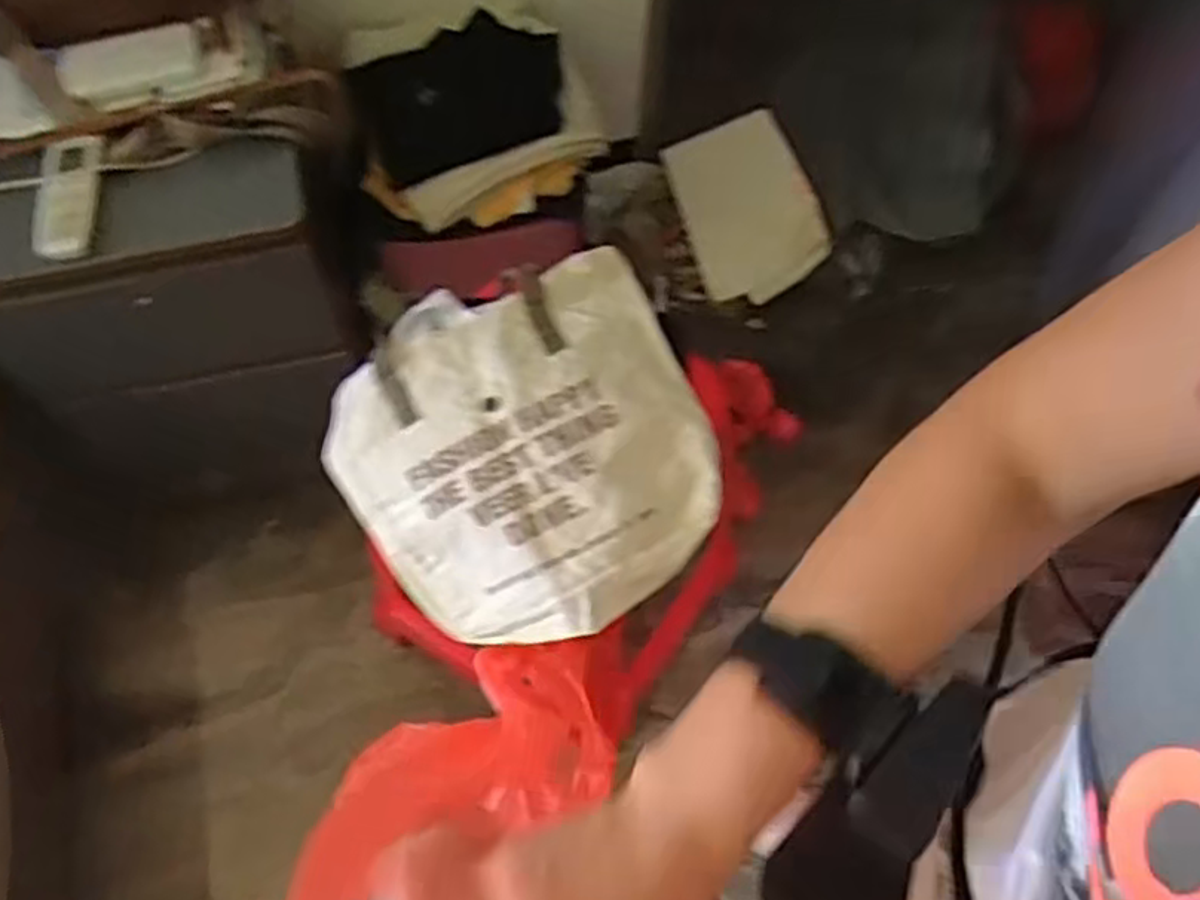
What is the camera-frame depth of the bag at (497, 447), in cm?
89.8
